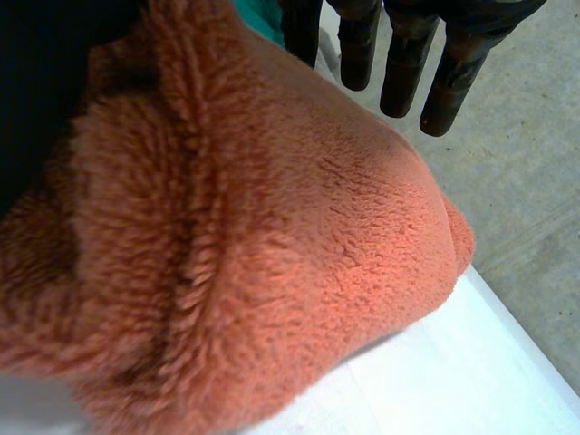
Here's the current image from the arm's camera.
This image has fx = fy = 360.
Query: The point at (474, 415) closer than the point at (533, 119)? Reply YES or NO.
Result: YES.
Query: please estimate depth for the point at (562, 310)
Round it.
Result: 53 centimetres.
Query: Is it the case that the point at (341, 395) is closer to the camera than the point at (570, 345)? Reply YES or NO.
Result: YES.
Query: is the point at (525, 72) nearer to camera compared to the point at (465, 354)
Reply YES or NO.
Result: NO.
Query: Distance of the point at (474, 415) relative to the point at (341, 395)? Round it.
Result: 11 centimetres.
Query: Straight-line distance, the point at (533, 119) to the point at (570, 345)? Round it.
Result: 36 centimetres.
